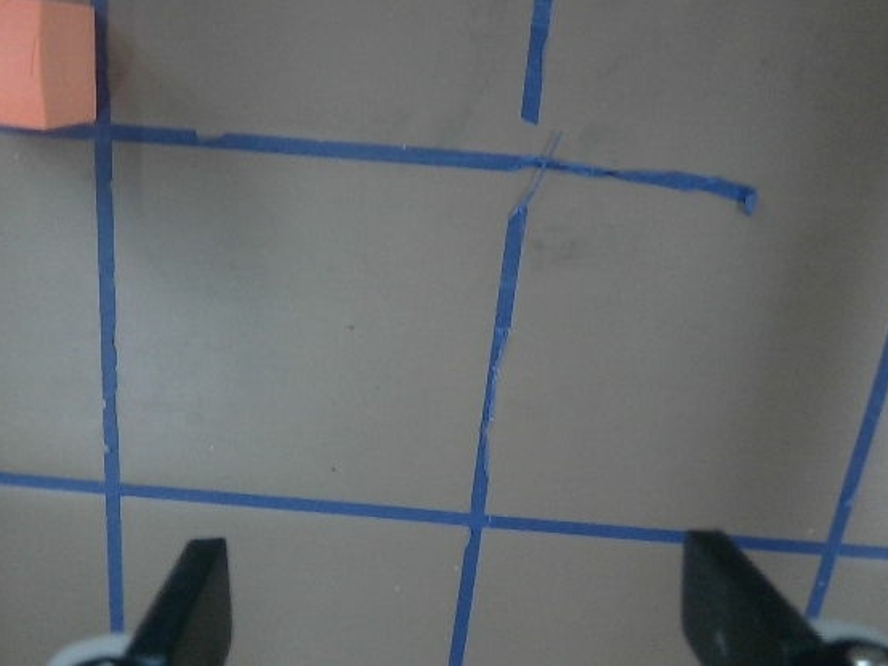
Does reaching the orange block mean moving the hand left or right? Left.
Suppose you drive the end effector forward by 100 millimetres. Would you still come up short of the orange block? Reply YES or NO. YES.
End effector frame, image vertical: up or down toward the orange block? Up.
